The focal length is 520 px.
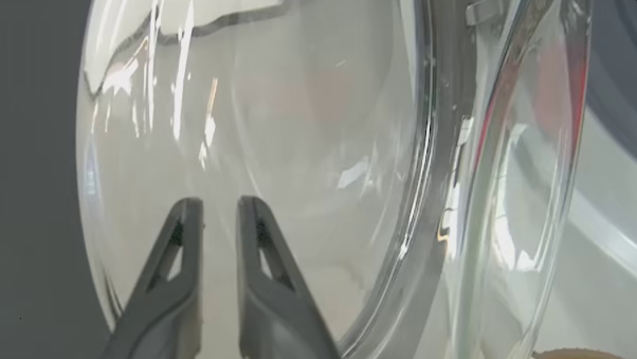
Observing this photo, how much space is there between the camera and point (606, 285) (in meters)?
0.508

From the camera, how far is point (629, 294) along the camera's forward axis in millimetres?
491

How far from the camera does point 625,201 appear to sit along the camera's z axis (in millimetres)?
460

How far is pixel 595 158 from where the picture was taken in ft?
1.525
